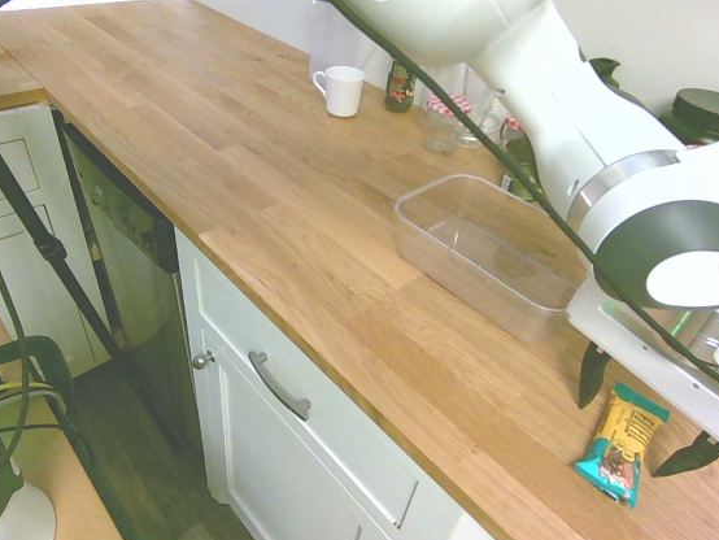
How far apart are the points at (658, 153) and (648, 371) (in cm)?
21.9
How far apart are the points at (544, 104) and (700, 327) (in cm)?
19.5
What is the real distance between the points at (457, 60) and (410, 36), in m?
0.031
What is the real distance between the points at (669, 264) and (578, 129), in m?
0.122
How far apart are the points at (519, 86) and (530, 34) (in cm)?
3.9
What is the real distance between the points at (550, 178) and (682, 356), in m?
0.175
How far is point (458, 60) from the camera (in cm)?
23.8
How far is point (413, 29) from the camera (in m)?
0.214
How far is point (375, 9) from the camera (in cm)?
21.3
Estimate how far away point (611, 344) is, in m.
0.459
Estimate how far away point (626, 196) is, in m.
0.301
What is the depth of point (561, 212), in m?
0.360
